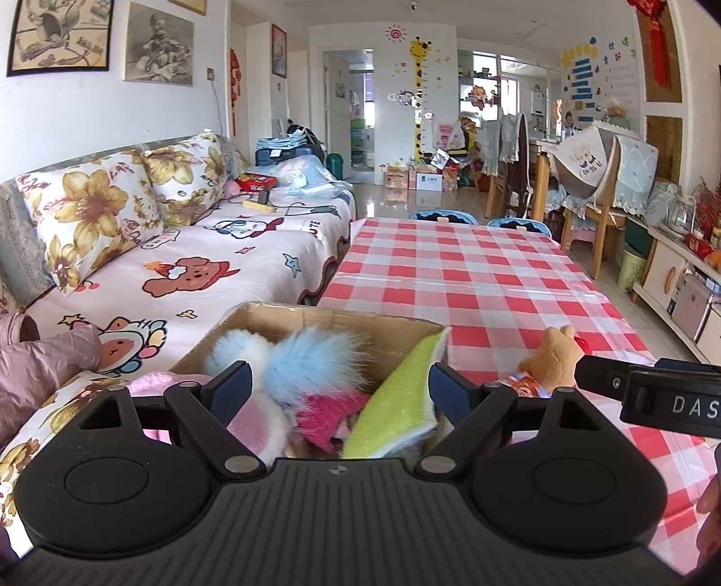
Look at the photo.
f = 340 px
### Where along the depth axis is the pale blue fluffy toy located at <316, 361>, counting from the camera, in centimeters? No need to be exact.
Somewhere near 26 centimeters.

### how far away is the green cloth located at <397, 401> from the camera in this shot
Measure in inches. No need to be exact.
8 inches or so.

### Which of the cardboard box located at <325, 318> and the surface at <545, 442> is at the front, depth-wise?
the surface at <545, 442>

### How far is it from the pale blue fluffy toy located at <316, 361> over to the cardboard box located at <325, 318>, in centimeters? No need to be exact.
8 centimeters or so.

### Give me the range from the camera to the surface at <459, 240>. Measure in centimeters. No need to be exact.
Looks like 83 centimeters.

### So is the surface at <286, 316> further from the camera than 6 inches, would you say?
Yep

